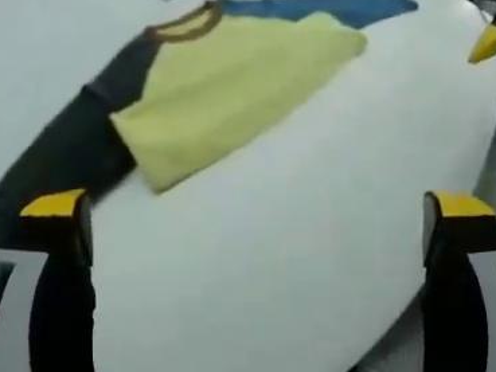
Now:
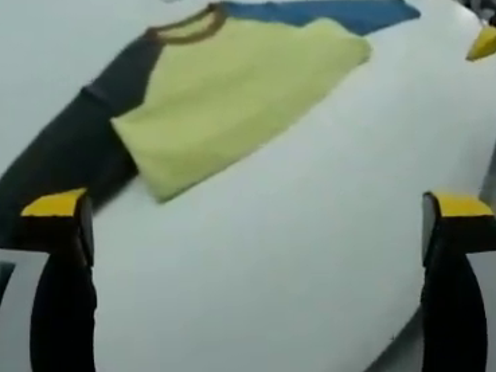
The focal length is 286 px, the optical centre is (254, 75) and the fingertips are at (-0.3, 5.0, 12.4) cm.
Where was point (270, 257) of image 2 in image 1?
[265, 247]
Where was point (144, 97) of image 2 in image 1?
[142, 93]
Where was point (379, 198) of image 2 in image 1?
[375, 189]
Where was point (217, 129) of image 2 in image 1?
[213, 122]
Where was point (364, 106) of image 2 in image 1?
[360, 98]
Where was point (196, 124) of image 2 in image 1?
[193, 117]
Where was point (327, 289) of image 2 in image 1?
[322, 280]
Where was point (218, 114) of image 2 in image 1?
[214, 108]
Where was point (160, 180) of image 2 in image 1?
[157, 172]
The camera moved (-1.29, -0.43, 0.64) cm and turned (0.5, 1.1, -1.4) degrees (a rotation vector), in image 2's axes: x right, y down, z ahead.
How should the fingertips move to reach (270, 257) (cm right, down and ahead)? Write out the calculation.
Match in image 1: (265, 247)
Lens distortion: too large to triangulate
Estimated depth ≈ 20.6 cm
Right of the camera ≈ 1.4 cm
Down from the camera ≈ 15.4 cm
From the fingertips = (right, down, depth) − fingertips = (1.4, 15.4, 20.6) − (-0.3, 5.0, 12.4) = (1.7, 10.4, 8.2) cm
Would closing now pinch that exact spot? no
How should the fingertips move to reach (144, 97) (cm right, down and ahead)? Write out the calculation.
Match in image 1: (142, 93)
Lens distortion: small
With the camera's turn undone = (142, 93) rotated by (-0.5, -1.1, 1.4) degrees = (135, 93)
Shift in x = 135 − 144 = -9 px, too small to triangulate
Estimated depth ≈ 32.2 cm
Right of the camera ≈ -13.1 cm
Down from the camera ≈ 2.6 cm
From the fingertips = (right, down, depth) − fingertips = (-13.1, 2.6, 32.2) − (-0.3, 5.0, 12.4) = (-12.8, -2.4, 19.8) cm
Would closing now pinch that exact spot? no
